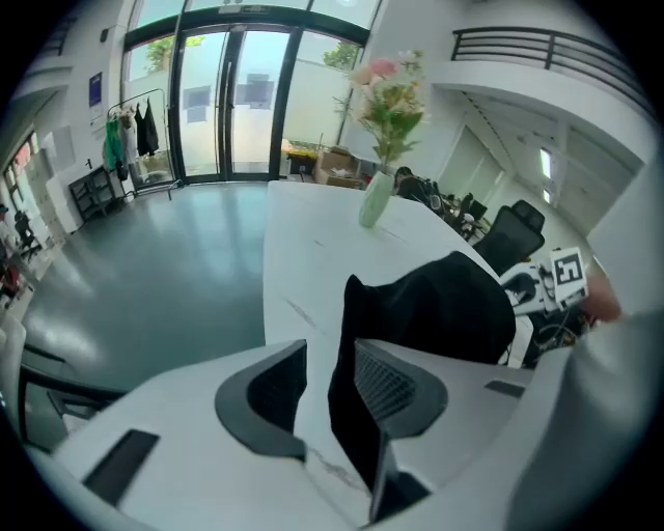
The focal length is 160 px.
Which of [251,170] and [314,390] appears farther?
[251,170]

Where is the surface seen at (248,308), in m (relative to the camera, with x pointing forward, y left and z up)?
(0.950, 0.549, -0.304)

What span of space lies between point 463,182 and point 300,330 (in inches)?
198.97

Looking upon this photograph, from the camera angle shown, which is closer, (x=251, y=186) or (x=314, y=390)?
(x=314, y=390)

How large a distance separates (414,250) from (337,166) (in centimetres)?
208.3

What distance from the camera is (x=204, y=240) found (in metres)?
1.248

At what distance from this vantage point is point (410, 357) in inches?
2.50

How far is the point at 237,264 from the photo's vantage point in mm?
1157

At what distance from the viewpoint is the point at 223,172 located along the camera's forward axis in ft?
6.627

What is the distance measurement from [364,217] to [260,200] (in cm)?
205.9

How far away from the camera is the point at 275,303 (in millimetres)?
185

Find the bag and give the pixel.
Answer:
(445, 310)

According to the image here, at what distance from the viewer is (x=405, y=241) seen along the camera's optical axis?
371mm

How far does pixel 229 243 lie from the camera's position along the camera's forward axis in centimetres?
130.4

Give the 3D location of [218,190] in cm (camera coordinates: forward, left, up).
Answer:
(194.8, 170.5, 110.1)

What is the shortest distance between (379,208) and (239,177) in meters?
2.791

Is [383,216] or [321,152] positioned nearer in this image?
[383,216]

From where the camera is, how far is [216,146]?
171.3 centimetres
